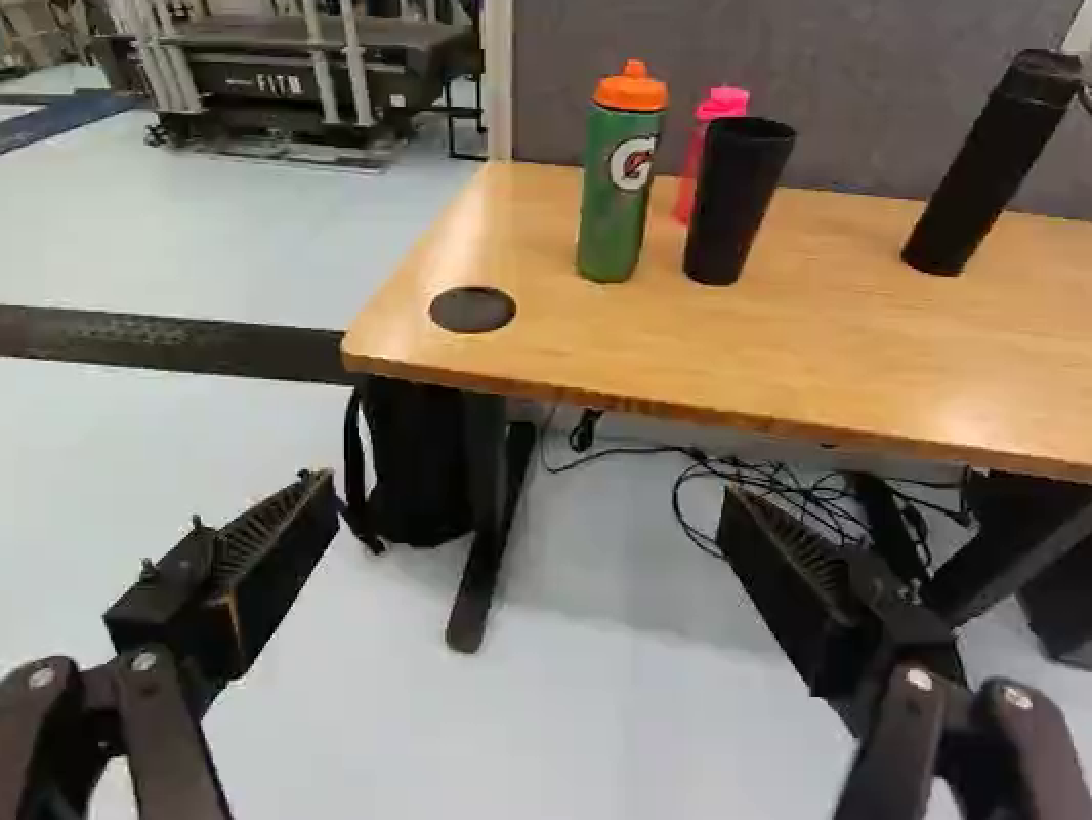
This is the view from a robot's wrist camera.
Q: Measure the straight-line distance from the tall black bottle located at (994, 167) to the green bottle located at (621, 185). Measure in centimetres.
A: 43.9 cm.
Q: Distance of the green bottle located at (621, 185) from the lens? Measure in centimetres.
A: 50.5 cm.
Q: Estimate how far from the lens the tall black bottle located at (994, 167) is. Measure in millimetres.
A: 541 mm.
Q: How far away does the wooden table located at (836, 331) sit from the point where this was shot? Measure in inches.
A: 20.5 in.
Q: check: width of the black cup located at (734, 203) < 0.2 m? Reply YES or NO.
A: YES.
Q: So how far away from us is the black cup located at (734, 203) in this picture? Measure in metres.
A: 0.521 m.
